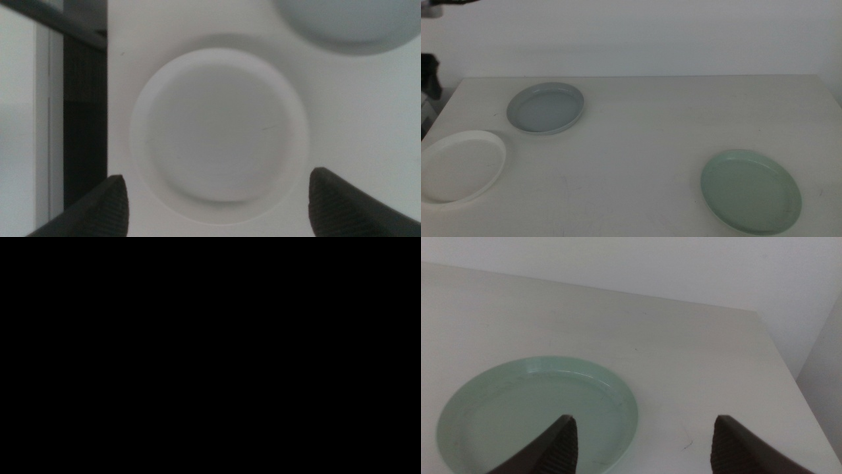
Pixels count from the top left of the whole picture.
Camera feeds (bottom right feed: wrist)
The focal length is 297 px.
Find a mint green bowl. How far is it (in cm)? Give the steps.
Pixel: (533, 411)
Edge pixels: (440, 414), (637, 414)
Size in the image = 637 - 440 = 197 px
True size ≈ 19.2 cm
Depth = focal length * true size / size in the image = 297 * 19.2 / 197 = 28.9 cm
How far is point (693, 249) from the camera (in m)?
0.577
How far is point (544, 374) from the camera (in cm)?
36.8
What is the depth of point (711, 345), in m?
0.489
